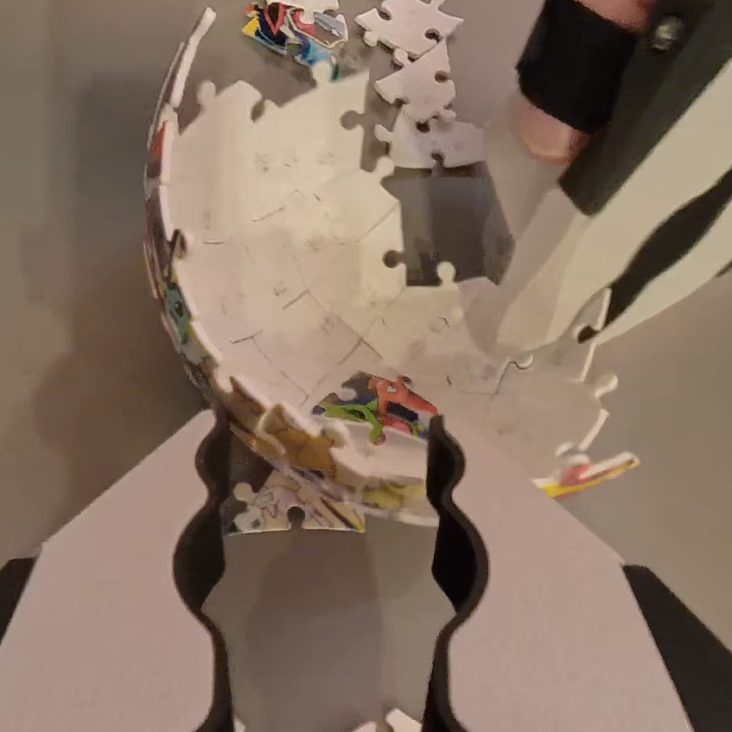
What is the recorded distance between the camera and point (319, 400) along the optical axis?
198mm

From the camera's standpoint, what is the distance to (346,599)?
0.196 metres

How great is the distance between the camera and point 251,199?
0.198 metres

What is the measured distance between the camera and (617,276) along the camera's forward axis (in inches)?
7.71

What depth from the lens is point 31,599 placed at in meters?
0.080
